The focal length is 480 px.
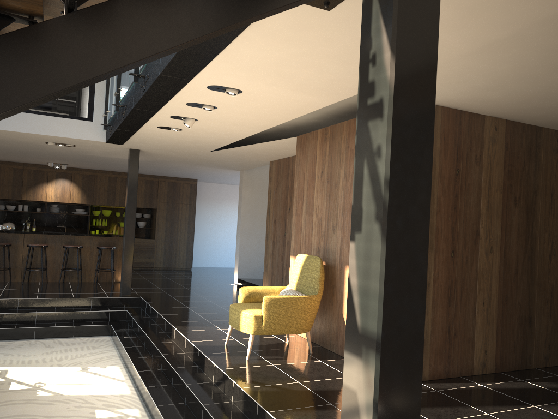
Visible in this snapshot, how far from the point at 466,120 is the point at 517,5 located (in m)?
2.35

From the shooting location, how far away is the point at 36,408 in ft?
16.0

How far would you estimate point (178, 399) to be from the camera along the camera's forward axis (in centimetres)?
483

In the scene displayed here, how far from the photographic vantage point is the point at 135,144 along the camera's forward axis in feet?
27.2

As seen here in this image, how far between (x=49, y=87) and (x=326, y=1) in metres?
1.56

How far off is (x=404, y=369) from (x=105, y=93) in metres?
7.23

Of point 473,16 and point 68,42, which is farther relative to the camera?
point 473,16

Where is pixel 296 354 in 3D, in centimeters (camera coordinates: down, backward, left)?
(155, -542, -20)

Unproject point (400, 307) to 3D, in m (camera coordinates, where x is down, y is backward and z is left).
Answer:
(0.27, -1.42, -0.36)

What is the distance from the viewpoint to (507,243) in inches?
204

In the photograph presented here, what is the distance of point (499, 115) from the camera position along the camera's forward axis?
5.03 metres

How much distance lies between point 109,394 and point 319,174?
11.7 ft

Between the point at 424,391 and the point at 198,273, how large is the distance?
9688mm

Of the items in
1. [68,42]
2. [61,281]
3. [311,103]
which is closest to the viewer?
[68,42]

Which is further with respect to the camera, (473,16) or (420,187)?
(473,16)

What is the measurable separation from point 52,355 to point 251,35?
5557 mm

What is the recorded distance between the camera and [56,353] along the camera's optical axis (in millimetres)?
6855

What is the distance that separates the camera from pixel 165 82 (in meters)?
4.43

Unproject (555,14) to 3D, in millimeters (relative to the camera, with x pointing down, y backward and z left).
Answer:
(-1133, -2719, -1553)

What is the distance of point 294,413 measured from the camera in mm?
3697

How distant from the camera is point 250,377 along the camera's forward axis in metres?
4.51

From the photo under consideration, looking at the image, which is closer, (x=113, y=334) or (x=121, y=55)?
(x=121, y=55)

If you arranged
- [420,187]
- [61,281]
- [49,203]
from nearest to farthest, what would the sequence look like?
[420,187] < [61,281] < [49,203]
